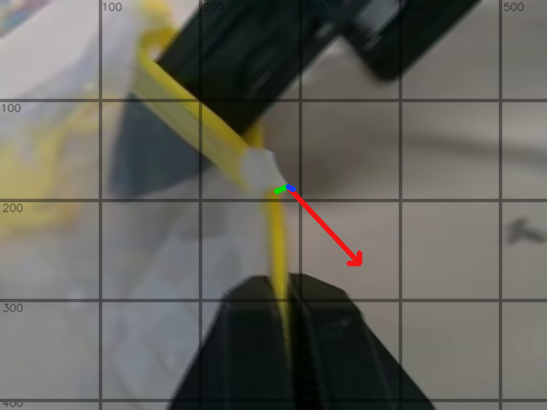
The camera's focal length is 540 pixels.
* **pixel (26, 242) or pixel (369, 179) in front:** Pixel (369, 179).
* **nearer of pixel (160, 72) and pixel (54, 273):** Pixel (160, 72).
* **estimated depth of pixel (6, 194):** 21.3 cm.
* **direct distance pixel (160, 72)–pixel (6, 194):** 11.7 cm.
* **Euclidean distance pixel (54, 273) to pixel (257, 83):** 9.6 cm.
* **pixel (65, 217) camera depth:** 19.2 cm.
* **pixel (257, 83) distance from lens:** 13.7 cm.
